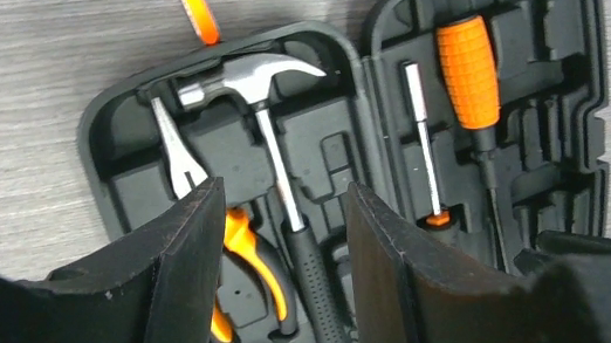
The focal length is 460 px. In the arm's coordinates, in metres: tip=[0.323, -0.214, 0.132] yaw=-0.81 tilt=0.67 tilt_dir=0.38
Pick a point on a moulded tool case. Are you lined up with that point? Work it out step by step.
Moulded tool case: pixel (345, 129)
Where the gripper would land, going straight down: (235, 125)
Offset right in the image ≈ 0.059 m
Offset up in the image ≈ -0.005 m
Image right, in the arm's axes = (cos(yaw), sin(yaw)) = (cos(-0.81), sin(-0.81)) = (0.689, -0.724)
Image up, in the arm's axes = (-sin(yaw), cos(yaw)) = (0.724, 0.689)
Move = offset right × image right + offset up × image up = 0.059 × (0.689, -0.724) + (-0.005) × (0.724, 0.689) = (0.037, -0.046) m
Goal = tip + move = (0.323, -0.214) + (0.037, -0.046) = (0.360, -0.260) m
Length of the move = √(0.037² + (-0.046)²) = 0.059 m
Lined up (within 0.02 m)? 0.059 ≥ 0.02, so no
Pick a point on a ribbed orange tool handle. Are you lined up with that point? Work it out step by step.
Ribbed orange tool handle: pixel (468, 64)
Where the gripper would land, going straight down: (235, 125)
Offset right in the image ≈ 0.129 m
Offset up in the image ≈ 0.029 m
Image right, in the arm's axes = (cos(yaw), sin(yaw)) = (cos(-0.81), sin(-0.81)) = (0.689, -0.724)
Image up, in the arm's axes = (-sin(yaw), cos(yaw)) = (0.724, 0.689)
Move = offset right × image right + offset up × image up = 0.129 × (0.689, -0.724) + 0.029 × (0.724, 0.689) = (0.110, -0.073) m
Goal = tip + move = (0.323, -0.214) + (0.110, -0.073) = (0.433, -0.287) m
Length of the move = √(0.110² + (-0.073)²) = 0.132 m
Lined up (within 0.02 m)? 0.132 ≥ 0.02, so no
